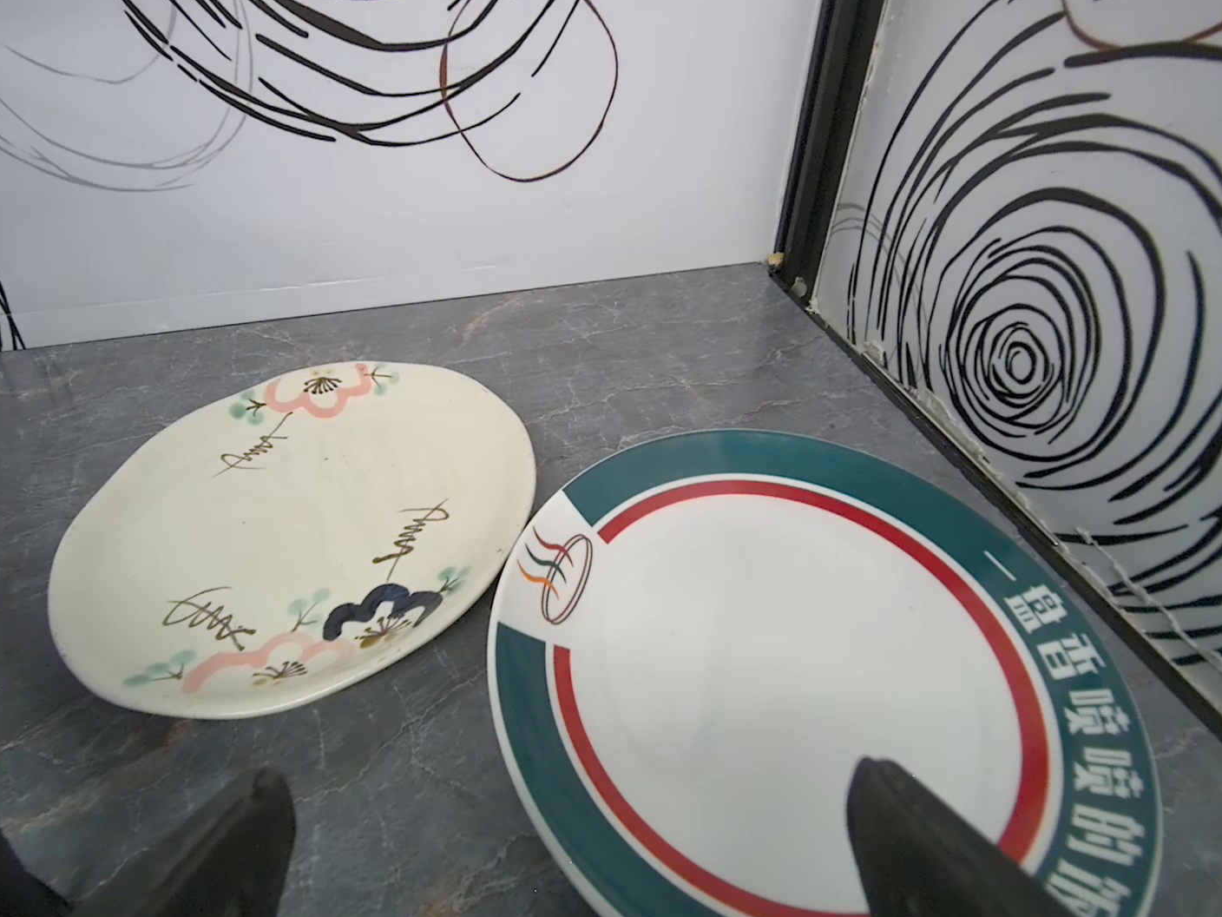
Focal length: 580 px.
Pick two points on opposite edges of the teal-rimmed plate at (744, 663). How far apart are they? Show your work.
Actual size ≈ 19.0 cm
Edges: (500, 746), (1112, 662)
Size in the image = sqrt((1112 - 500)^2 + (746 - 662)^2) = 618 px
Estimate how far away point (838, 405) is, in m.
0.321
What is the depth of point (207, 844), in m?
0.074
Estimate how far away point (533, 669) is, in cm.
19.4
